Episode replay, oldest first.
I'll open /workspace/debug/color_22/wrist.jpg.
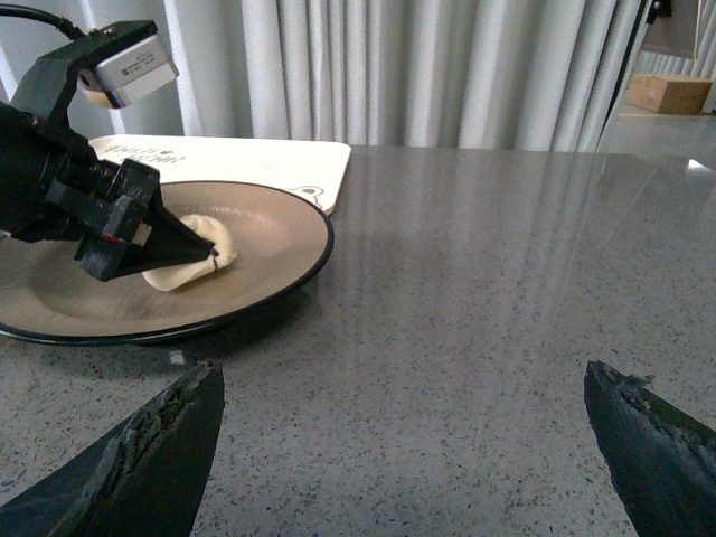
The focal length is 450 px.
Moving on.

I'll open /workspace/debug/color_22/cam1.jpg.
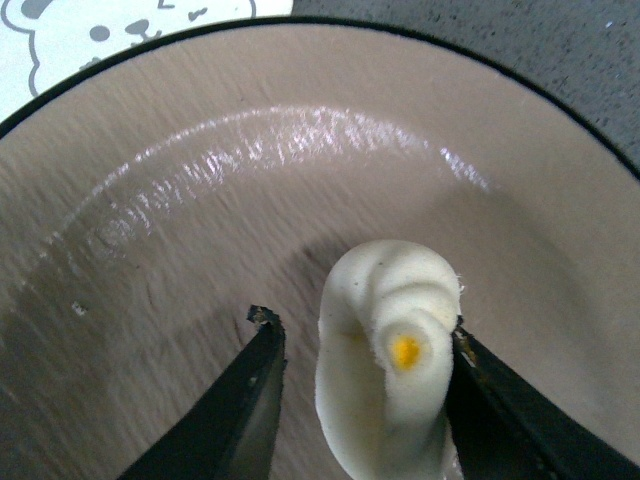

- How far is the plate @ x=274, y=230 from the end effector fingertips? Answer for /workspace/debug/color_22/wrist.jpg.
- 27.2 cm
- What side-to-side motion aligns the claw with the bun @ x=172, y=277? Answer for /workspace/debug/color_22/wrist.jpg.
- left: 13.5 cm
